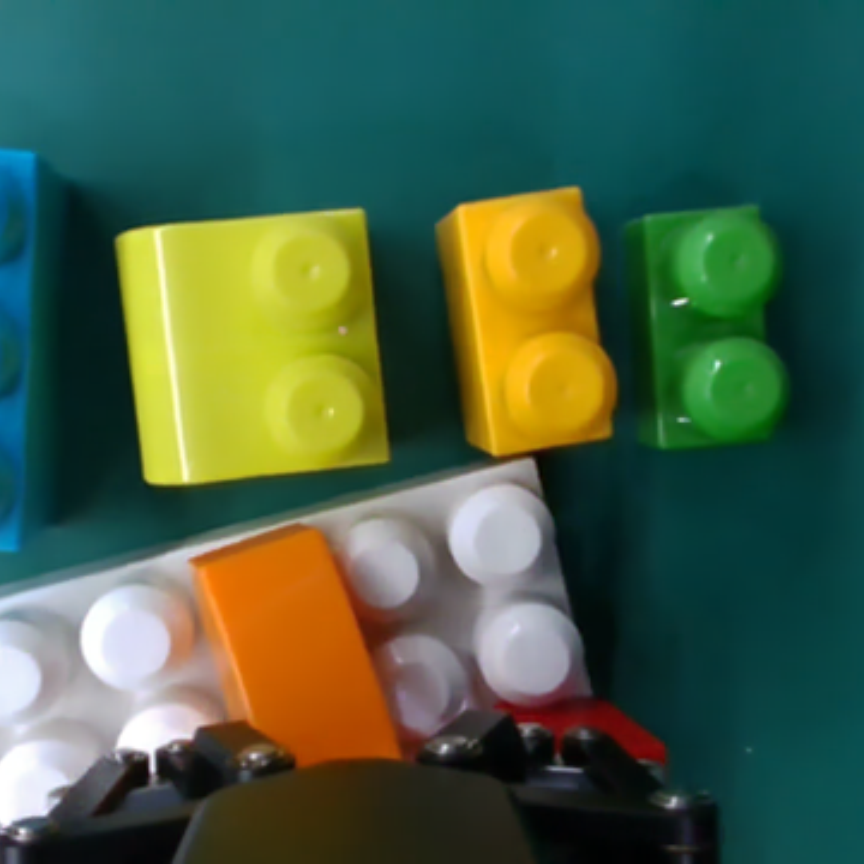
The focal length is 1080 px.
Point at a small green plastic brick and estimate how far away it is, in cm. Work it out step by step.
Position in the image: (702, 253)
Edges: (699, 213), (717, 445)
Span in pixels = √((717 - 699)² + (445 - 213)²) = 233 px
Actual span ≈ 6.0 cm
Distance = focal length · actual span / span in pixels = 1080 · 6.0 / 233 = 27.8 cm
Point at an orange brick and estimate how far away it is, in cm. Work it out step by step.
Position in the image: (279, 622)
Edges: (224, 682), (360, 635)
Span in pixels = √((360 - 224)² + (682 - 635)²) = 144 px
Actual span ≈ 3.5 cm
Distance = focal length · actual span / span in pixels = 1080 · 3.5 / 144 = 26.2 cm
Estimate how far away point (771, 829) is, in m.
0.327
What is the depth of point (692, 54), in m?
0.306
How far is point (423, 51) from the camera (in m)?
0.301
